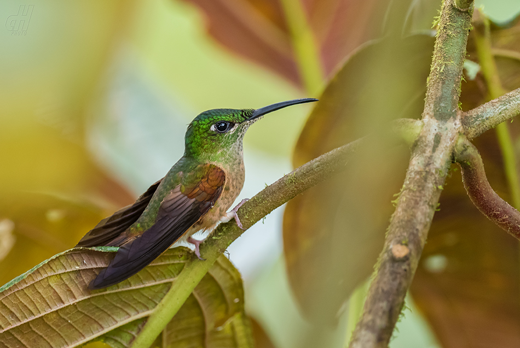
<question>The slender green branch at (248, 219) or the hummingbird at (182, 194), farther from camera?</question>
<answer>hummingbird</answer>
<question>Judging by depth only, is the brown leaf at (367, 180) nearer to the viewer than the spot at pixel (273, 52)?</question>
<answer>yep</answer>
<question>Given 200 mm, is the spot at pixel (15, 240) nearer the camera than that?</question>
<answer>nope</answer>
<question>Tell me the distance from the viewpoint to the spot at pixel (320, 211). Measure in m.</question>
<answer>0.28</answer>
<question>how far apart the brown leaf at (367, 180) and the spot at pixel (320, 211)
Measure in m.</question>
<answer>0.02</answer>
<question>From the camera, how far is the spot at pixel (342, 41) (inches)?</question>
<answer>15</answer>
